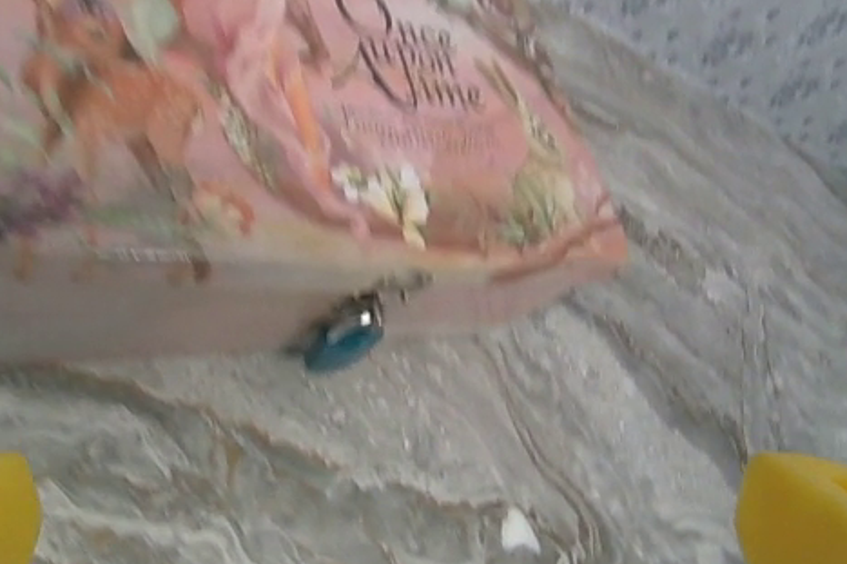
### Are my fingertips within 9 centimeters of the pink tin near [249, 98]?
No.

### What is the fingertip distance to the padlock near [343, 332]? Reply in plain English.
Straight-line range from the fingertips to the padlock near [343, 332]: 0.156 meters.

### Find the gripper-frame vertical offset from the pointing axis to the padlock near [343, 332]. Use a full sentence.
The up/down move of the end effector in its own frame that lines it up with the padlock near [343, 332] is 0.069 meters down.

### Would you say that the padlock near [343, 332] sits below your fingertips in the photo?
No.

